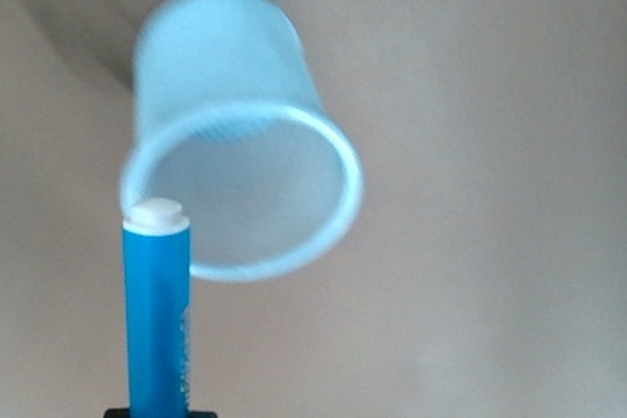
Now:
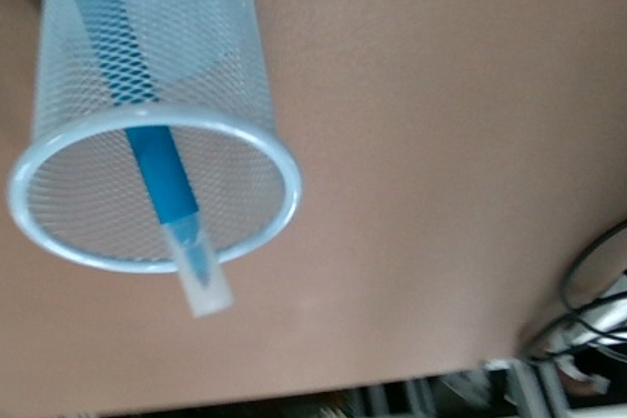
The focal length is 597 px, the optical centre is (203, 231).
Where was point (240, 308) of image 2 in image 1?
[357, 370]
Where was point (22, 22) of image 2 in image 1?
[118, 102]
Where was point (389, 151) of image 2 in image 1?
[461, 167]
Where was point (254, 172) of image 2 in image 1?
[319, 170]
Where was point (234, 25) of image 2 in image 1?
[276, 48]
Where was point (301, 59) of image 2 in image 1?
[353, 91]
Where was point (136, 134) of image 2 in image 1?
[214, 153]
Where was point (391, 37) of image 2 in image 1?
[427, 55]
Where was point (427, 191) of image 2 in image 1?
[515, 204]
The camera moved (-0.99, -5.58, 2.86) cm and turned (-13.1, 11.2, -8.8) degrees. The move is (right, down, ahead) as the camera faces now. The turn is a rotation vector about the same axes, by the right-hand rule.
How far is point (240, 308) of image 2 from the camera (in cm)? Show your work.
Same point in image 1: (357, 370)
Lens distortion: small
Without the rotation = (357, 370) rotated by (13.1, -11.2, 8.8) degrees = (223, 241)
Parallax in y = 241 - 308 = -67 px
Pixels from centre = 241 - 231 = 10 px
Depth = (focal length * move down - pixels from centre * move ahead) / parallax = (597 * (-5.58) - 10 * 2.86) / (-67) = (-3331.26 - 28.6) / (-67) = -3359.86 / (-67) = 50.1 cm
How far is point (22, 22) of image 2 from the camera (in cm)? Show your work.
Same point in image 1: (118, 102)
Lens distortion: small
Without the rotation = (118, 102) rotated by (13.1, -11.2, 8.8) degrees = (16, -85)
Parallax in y = -85 - 22 = -107 px
Pixels from centre = -85 - 231 = -316 px
Depth = (focal length * move down - pixels from centre * move ahead) / parallax = (597 * (-5.58) - (-316) * 2.86) / (-107) = (-3331.26 - (-903.76)) / (-107) = -2427.5 / (-107) = 22.7 cm
